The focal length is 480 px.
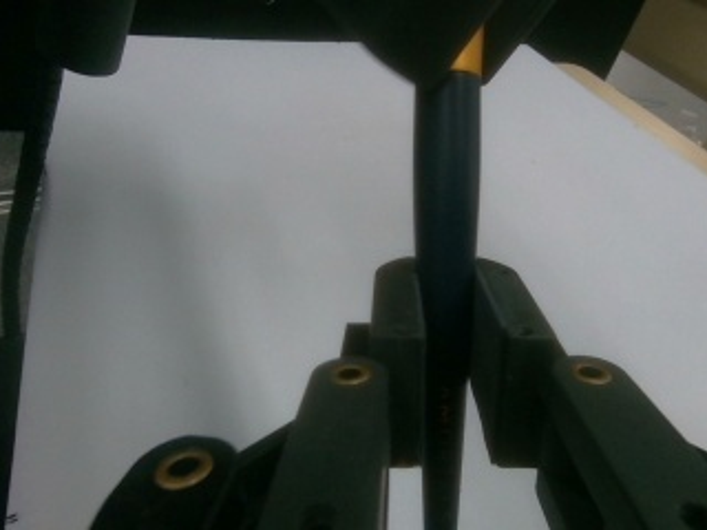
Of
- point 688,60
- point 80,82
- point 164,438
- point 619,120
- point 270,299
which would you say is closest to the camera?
point 164,438

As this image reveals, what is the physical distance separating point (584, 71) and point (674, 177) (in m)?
0.27

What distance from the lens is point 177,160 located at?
31.8 cm

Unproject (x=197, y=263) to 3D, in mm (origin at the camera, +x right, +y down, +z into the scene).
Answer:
(-79, -1, 256)

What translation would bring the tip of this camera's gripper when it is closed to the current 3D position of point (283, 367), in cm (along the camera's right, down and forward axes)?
(-4.9, 3.9, 10.5)

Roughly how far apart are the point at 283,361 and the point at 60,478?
8.8cm

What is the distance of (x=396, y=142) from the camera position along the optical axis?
0.37 m

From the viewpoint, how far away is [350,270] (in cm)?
26.4

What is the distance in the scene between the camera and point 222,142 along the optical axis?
339 millimetres

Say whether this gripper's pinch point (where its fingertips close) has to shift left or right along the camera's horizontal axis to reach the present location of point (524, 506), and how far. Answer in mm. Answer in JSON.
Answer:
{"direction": "right", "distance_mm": 48}

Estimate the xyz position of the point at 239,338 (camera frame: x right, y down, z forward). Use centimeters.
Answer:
(-5.1, 3.4, 22.5)

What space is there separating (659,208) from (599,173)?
0.05 meters

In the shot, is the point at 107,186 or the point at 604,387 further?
the point at 107,186

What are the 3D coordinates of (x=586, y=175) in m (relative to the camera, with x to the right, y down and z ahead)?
(0.187, -0.072, 0.369)

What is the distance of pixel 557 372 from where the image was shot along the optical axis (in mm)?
67

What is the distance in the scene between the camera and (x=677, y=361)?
24.1 centimetres

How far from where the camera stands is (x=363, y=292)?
0.25 meters

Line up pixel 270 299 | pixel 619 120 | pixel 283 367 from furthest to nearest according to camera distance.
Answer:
pixel 619 120
pixel 270 299
pixel 283 367

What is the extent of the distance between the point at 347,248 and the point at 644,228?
217mm

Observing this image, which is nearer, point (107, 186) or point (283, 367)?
point (283, 367)

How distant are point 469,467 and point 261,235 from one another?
0.16 m

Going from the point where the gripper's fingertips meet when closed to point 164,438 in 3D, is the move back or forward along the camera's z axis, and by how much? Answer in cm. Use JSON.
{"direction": "forward", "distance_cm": 7.8}

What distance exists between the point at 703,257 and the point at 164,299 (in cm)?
34.0

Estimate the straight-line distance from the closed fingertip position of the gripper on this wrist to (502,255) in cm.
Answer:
19.1

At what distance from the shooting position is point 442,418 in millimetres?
91

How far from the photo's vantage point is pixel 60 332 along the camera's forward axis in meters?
0.22

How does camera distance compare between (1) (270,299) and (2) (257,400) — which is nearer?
(2) (257,400)
